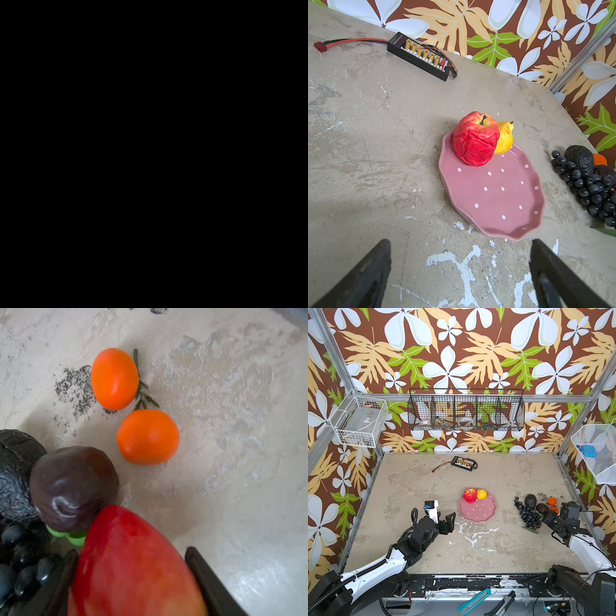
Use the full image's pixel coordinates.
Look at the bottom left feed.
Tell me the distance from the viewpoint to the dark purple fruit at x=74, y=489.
Along the camera's viewing axis, the dark purple fruit at x=74, y=489 is 9.4 cm out.
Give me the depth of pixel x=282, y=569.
The depth of pixel x=282, y=569 is 12.4 cm.
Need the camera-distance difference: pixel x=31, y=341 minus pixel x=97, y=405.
Relative to the camera, pixel x=31, y=341 is deeper than pixel x=97, y=405 by 2.9 cm.
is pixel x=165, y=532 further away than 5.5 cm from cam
yes
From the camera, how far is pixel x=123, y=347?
The camera sees pixel x=123, y=347 at a depth of 16.6 cm.
